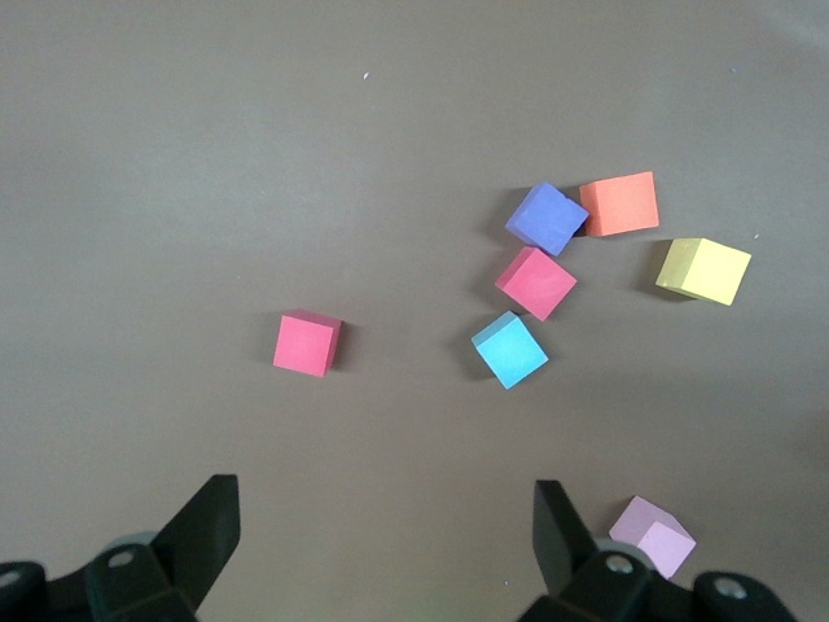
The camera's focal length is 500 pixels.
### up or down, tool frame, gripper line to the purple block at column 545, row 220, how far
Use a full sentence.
To bring the jaws onto the purple block at column 545, row 220 vertically in the wrist view, the gripper should travel 5.2 inches up.

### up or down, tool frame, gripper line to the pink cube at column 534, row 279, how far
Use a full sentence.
To bring the jaws onto the pink cube at column 534, row 279 vertically in the wrist view, the gripper should travel 2.7 inches up.

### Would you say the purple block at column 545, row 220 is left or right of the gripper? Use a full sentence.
With the gripper as reference, the purple block at column 545, row 220 sits to the right.

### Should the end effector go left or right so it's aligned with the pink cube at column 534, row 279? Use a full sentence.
Relative to the end effector, the pink cube at column 534, row 279 falls on the right.

